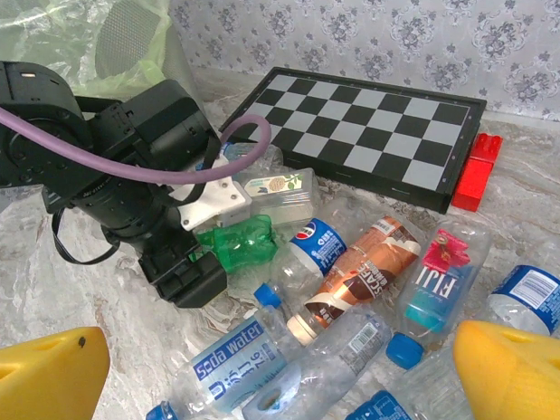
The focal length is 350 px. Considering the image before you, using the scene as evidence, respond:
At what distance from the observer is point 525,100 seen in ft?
1.710

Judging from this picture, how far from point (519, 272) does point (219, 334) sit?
32.3cm

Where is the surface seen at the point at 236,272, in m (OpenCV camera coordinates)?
(-0.056, 0.080, 0.457)

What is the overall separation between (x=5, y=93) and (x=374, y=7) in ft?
1.638

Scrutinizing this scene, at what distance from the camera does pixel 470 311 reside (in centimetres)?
37.4

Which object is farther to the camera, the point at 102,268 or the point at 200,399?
the point at 102,268

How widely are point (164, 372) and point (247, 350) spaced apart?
12.8 cm

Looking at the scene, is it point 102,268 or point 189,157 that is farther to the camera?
point 102,268

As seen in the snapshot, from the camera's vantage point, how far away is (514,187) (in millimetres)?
450

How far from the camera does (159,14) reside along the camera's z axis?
41.6cm

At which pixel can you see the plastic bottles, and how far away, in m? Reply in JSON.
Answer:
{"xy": [348, 289], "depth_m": 0.366}

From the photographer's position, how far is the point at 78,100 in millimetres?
276

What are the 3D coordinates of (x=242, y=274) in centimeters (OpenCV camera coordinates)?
(-4.9, 8.3, 45.4)

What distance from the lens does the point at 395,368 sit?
357mm

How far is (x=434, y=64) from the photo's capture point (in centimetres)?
54.5

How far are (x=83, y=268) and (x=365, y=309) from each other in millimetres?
404

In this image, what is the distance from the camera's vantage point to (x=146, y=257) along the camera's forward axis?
1.104 ft

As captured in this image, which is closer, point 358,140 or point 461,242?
point 461,242
